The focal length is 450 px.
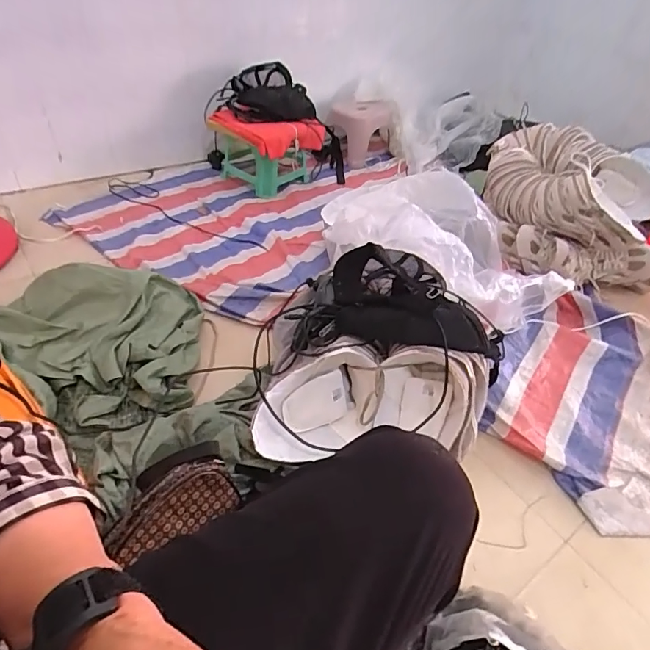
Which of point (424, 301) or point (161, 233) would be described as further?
point (161, 233)

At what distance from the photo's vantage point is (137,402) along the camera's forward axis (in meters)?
0.908

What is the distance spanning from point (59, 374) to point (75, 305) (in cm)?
17.6

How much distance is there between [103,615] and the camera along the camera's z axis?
20.0 centimetres

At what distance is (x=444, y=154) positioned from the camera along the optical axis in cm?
202.0

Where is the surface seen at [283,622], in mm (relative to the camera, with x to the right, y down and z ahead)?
(-29, 207, 318)

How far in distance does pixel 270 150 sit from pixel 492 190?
822 millimetres

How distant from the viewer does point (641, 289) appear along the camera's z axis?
140.5 cm

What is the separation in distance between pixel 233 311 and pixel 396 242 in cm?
46.8

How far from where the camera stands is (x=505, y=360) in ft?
3.673

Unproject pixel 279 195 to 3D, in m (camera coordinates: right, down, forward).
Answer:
(-0.186, -0.530, 1.839)

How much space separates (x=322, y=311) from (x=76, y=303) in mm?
567

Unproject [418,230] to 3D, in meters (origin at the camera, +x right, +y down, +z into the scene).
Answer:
(0.207, -0.211, 0.997)

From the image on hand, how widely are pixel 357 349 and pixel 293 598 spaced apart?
0.561 metres

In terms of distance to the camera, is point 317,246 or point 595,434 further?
point 317,246

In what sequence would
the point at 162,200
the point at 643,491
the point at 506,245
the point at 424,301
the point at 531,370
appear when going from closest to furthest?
1. the point at 424,301
2. the point at 643,491
3. the point at 531,370
4. the point at 506,245
5. the point at 162,200

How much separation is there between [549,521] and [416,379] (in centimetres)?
35.4

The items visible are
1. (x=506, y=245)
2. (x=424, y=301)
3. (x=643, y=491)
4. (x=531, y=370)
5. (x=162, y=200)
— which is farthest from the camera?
(x=162, y=200)

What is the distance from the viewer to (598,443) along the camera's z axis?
0.963 m

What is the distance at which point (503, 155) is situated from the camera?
139.2 centimetres

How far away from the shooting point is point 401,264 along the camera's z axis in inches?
35.52

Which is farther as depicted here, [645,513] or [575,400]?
[575,400]

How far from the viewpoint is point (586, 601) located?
0.742 m
